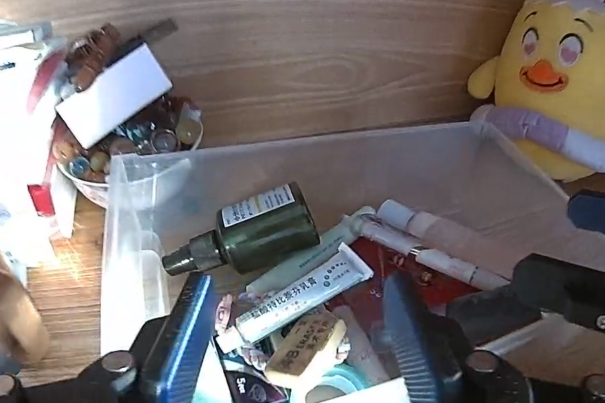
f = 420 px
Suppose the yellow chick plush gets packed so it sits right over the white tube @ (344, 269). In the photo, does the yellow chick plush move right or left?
left
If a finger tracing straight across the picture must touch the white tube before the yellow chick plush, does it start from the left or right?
left
